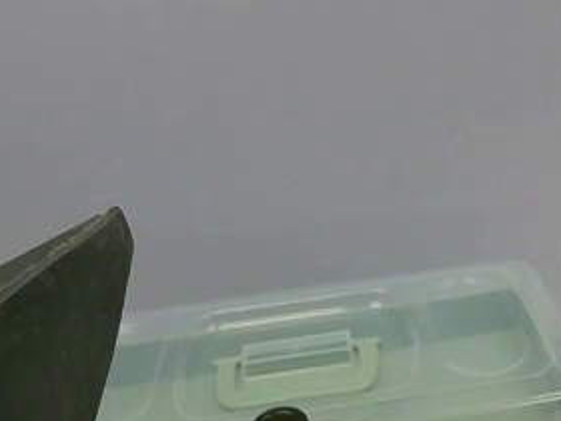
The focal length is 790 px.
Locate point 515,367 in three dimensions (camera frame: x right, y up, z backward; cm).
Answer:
(16.2, -10.8, -53.5)

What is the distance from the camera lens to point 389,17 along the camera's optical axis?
0.640 metres

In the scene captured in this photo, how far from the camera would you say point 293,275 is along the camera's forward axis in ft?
2.446

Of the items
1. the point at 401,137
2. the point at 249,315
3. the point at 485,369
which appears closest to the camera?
the point at 485,369

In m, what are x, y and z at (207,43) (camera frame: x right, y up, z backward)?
(-0.060, 0.140, -0.657)

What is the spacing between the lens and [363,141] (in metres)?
0.687

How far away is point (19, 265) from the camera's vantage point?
4.79 inches

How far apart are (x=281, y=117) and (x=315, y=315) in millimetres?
173

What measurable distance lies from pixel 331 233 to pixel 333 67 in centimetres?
15.7

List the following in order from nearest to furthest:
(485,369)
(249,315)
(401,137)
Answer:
(485,369) < (249,315) < (401,137)

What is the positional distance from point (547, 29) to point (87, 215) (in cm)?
43.6

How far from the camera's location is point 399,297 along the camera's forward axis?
0.631 m

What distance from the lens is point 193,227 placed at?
72.9 centimetres

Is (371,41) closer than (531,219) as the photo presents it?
Yes

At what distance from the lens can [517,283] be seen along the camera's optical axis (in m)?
0.633

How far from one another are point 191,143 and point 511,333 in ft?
1.028

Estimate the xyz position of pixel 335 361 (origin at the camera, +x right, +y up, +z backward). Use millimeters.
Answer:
(41, -107, -571)

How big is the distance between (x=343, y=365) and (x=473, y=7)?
0.309m

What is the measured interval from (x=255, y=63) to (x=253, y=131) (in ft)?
0.199

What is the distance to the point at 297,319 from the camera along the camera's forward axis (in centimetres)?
62.6

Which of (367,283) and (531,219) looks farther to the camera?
(531,219)

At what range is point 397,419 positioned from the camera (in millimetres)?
508
